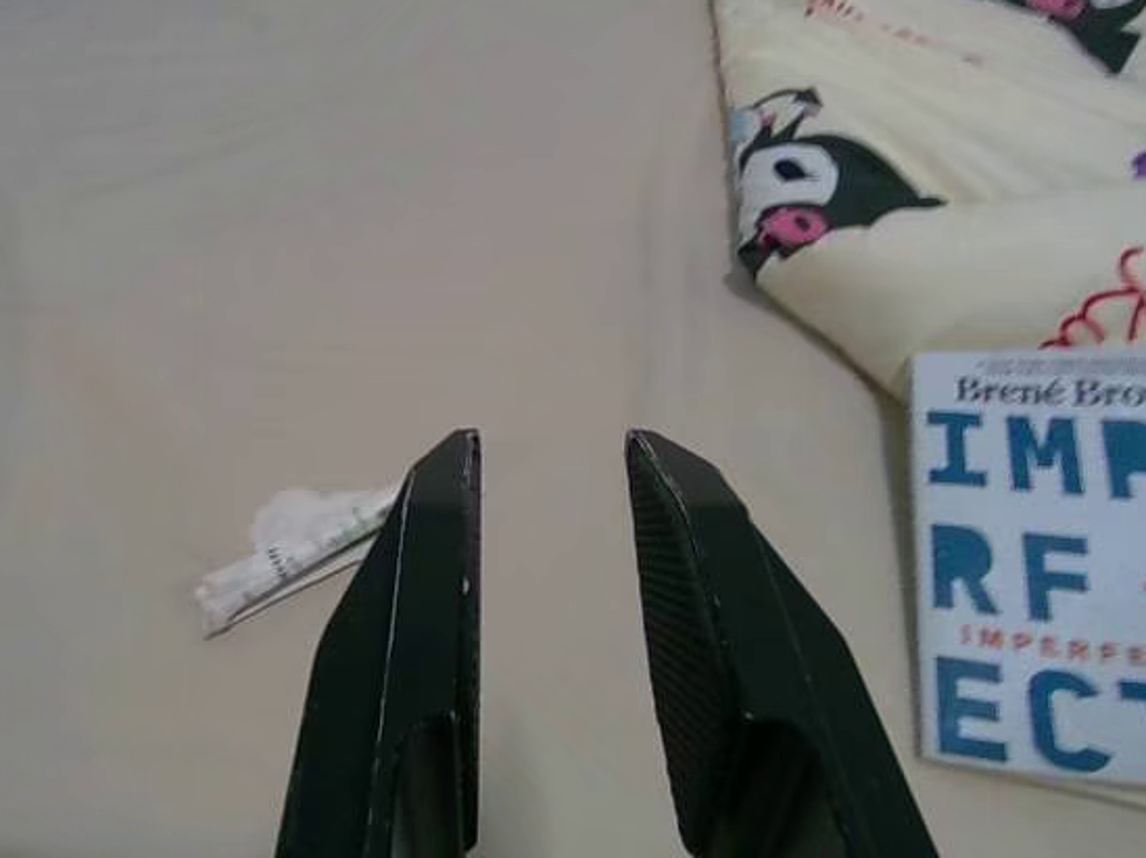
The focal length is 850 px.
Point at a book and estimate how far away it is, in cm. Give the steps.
Pixel: (1040, 566)
Opposite edges: (1030, 351), (1030, 777)
Apparent size = 777 - 351 = 426 px
Real size ~ 19.8 cm
Distance from the camera = focal length * real size / apparent size = 850 * 19.8 / 426 = 39.5 cm
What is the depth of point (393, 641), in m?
0.073
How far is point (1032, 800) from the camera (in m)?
0.353
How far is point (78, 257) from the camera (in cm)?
57.2
